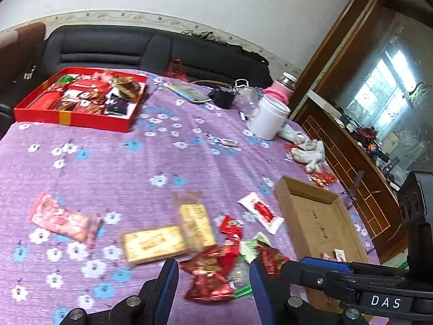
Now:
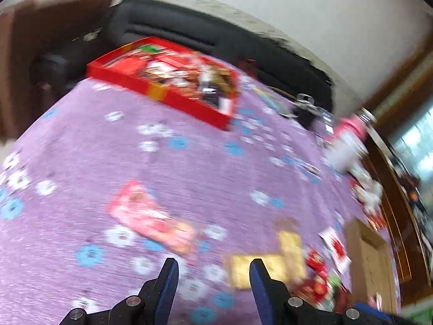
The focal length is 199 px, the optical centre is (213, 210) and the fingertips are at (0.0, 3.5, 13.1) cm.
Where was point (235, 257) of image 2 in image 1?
[127, 235]
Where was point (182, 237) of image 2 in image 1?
[76, 225]
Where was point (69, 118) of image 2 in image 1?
[2, 159]
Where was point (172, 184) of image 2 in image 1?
[76, 188]
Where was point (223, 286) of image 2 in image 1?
[119, 262]
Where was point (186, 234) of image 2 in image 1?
[79, 222]
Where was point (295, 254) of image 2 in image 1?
[195, 223]
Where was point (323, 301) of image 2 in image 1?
[240, 264]
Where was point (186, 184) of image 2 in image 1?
[88, 185]
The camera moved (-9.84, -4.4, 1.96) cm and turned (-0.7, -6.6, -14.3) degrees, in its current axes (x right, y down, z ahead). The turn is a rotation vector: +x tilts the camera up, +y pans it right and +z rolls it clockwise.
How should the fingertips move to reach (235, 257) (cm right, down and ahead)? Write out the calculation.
Same point in image 1: (127, 235)
Lens distortion: too large to triangulate
Depth by eye ≈ 19.8 cm
Right of the camera = (x − centre x) × depth / focal length = (235 − 213) × 19.8 / 199 = 2.2 cm
Down from the camera = (y − centre y) × depth / focal length = (257 − 210) × 19.8 / 199 = 4.7 cm
Offset = (right, down, depth) − fingertips = (2.2, 4.7, 19.8) − (0.0, 3.5, 13.1) = (2.2, 1.2, 6.7) cm
Between the fingers? no
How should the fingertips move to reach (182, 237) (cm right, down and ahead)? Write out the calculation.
Same point in image 1: (76, 225)
Lens distortion: too large to triangulate
Depth by eye ≈ 17.5 cm
Right of the camera = (x − centre x) × depth / focal length = (182 − 213) × 17.5 / 199 = -2.7 cm
Down from the camera = (y − centre y) × depth / focal length = (237 − 210) × 17.5 / 199 = 2.4 cm
Offset = (right, down, depth) − fingertips = (-2.7, 2.4, 17.5) − (0.0, 3.5, 13.1) = (-2.7, -1.1, 4.4) cm
Between the fingers? no
